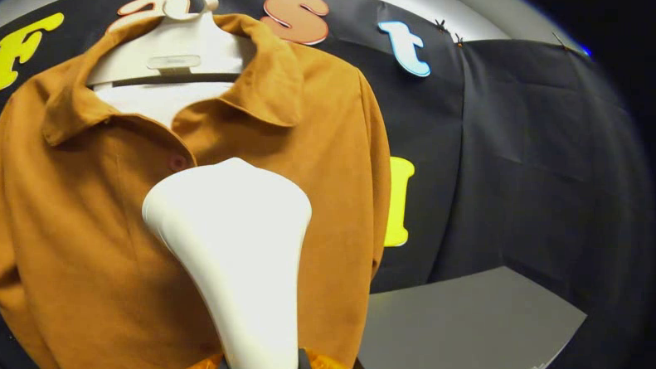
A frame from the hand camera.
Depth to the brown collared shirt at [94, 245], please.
The brown collared shirt at [94, 245] has a depth from the camera of 14 centimetres.
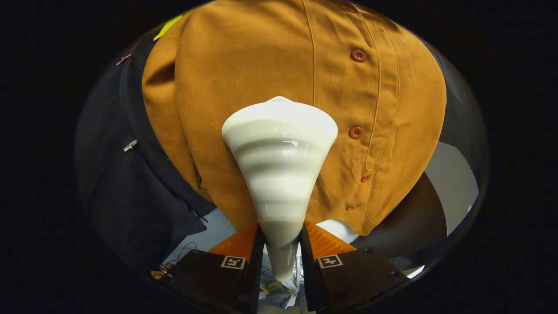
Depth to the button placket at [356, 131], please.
The button placket at [356, 131] has a depth from the camera of 12 centimetres.
